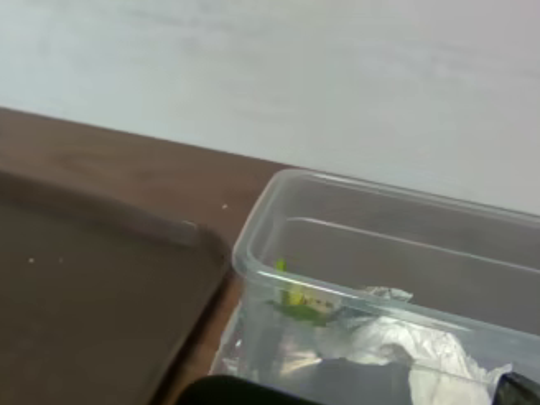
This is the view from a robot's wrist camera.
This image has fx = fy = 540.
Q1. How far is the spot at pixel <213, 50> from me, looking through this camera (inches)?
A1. about 23.1 in

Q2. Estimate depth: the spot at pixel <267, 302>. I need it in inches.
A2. about 10.5 in

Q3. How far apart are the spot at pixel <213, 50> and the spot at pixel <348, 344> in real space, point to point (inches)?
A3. about 15.8 in

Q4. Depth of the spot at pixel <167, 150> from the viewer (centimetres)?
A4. about 61.5 cm

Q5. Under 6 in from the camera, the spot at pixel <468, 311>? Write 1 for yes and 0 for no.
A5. 0

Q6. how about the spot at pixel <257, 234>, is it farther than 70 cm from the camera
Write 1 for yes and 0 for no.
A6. 0

